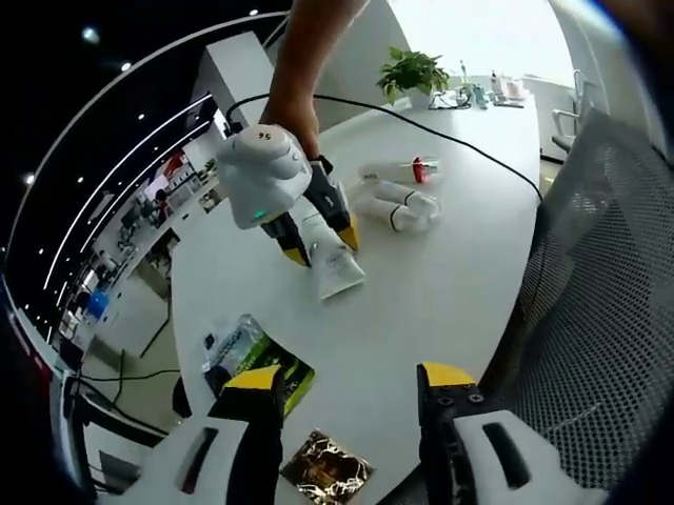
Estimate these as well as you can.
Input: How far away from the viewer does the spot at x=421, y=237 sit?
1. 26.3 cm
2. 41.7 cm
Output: 1
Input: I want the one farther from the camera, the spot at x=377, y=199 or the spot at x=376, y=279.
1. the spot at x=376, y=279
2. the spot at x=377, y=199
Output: 2
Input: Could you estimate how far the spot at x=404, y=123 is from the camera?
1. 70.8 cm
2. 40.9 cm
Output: 1
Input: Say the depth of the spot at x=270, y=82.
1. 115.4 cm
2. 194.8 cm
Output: 2
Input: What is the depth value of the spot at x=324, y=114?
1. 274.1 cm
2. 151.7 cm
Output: 1
